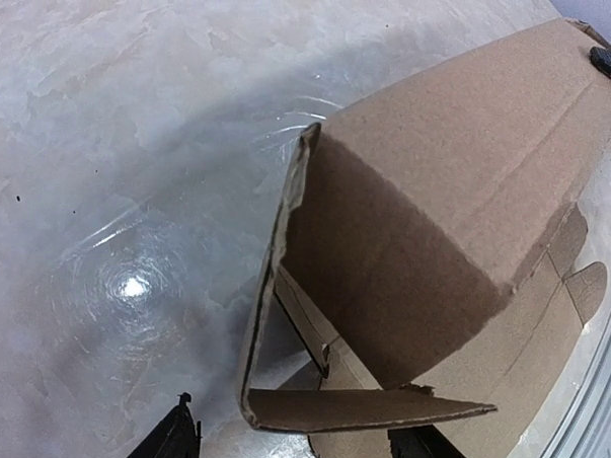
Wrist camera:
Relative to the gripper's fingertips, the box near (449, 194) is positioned 0.027 meters to the right, 0.069 meters up and 0.006 meters back.
